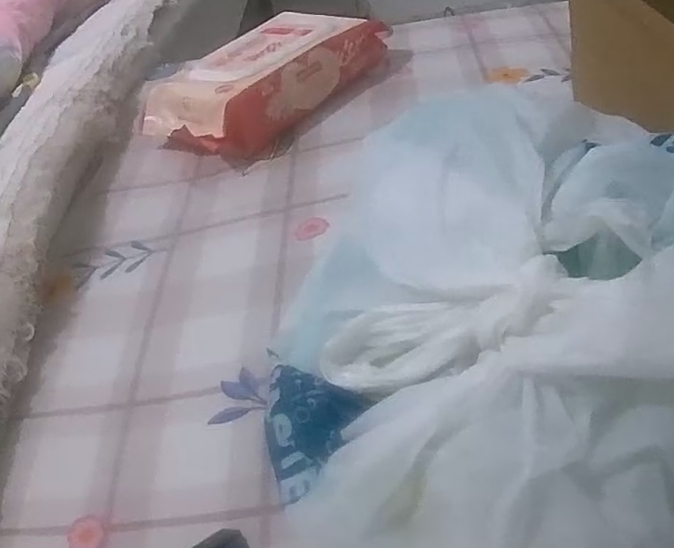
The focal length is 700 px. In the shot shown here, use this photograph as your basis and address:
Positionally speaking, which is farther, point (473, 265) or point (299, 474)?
point (299, 474)

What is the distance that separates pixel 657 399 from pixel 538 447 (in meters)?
0.037

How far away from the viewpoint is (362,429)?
0.736 feet

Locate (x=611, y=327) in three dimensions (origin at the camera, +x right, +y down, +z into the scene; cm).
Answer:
(7.3, 1.3, 17.6)

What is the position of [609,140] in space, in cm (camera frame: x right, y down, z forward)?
(10.3, -5.4, 25.2)

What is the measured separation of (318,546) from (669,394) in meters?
0.117

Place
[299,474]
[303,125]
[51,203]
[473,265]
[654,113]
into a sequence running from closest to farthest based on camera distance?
[473,265]
[299,474]
[654,113]
[51,203]
[303,125]

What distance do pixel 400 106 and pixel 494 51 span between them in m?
0.115

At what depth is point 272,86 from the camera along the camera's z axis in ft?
1.668

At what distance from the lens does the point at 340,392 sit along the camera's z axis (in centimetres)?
24.9

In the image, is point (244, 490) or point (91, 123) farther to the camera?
point (91, 123)

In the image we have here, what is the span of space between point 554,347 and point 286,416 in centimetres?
12.2

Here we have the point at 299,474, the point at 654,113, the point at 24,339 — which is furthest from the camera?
the point at 24,339

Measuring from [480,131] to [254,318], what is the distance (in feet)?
0.548

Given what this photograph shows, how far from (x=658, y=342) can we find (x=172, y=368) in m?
0.260

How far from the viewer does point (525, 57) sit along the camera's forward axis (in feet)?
1.798

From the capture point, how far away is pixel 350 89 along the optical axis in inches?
22.24

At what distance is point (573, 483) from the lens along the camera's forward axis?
17.8 centimetres

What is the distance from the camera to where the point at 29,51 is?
0.803 m

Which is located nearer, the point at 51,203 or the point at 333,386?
the point at 333,386

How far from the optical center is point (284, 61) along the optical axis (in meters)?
0.519

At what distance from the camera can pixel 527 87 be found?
504 millimetres

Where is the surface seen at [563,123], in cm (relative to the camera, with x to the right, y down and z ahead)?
(8.7, -6.1, 26.0)
